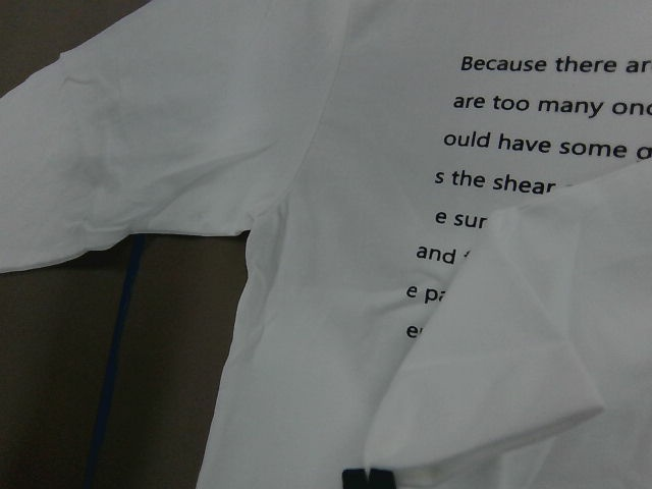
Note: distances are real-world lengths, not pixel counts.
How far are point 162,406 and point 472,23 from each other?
0.31 m

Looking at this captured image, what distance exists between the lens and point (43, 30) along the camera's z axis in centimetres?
41.9

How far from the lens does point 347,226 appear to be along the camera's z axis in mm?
283

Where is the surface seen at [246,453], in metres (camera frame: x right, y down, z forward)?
(-0.049, 0.127, 0.283)

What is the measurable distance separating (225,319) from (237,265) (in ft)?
0.12

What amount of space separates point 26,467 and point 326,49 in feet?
1.22

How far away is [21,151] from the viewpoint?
40.2 cm

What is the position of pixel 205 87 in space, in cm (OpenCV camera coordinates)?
(-8.8, -11.3, 34.1)

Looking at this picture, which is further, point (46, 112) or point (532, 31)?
point (46, 112)

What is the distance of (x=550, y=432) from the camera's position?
204mm

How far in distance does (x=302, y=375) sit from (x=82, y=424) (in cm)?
17.8

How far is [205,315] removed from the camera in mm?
312

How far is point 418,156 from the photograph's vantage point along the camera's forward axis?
10.81 inches

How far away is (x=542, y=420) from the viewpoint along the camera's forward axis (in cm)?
19.6

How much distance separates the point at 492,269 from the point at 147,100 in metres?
0.28

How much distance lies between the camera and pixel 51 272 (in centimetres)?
37.0

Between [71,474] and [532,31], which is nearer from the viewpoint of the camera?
[532,31]

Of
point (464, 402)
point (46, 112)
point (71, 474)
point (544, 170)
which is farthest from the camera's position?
point (46, 112)

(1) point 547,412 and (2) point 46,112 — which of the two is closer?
(1) point 547,412

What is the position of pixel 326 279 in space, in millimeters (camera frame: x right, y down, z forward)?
(0, 22, 282)

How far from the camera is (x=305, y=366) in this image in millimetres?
278

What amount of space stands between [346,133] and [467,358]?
0.15 metres

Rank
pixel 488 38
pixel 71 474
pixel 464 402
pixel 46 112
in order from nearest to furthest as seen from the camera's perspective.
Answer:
pixel 464 402 < pixel 488 38 < pixel 71 474 < pixel 46 112
